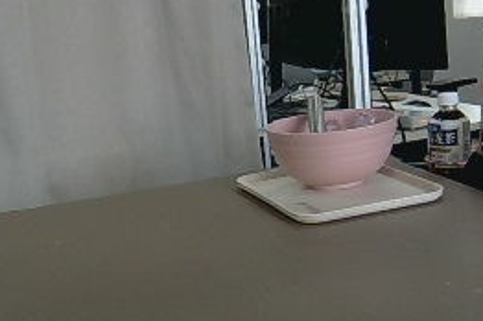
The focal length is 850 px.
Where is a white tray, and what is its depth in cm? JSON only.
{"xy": [391, 190], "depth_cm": 120.9}
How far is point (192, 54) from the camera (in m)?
1.999
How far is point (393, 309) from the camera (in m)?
0.809
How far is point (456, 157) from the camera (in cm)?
129.1
